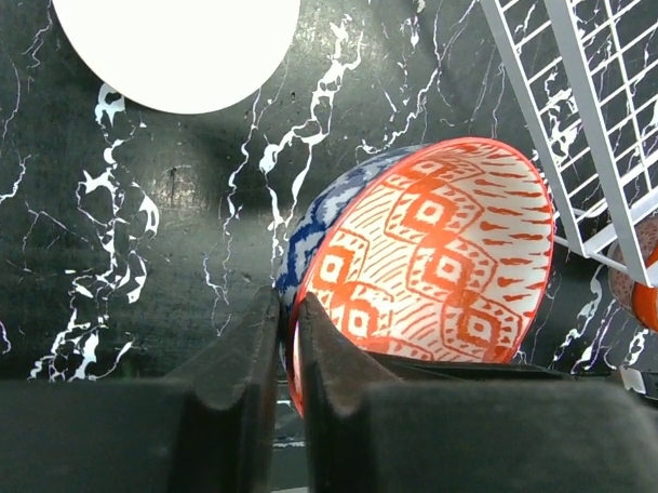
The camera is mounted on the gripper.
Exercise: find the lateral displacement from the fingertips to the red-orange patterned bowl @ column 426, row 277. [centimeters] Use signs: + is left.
-5.7
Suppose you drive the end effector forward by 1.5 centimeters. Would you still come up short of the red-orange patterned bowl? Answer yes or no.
yes
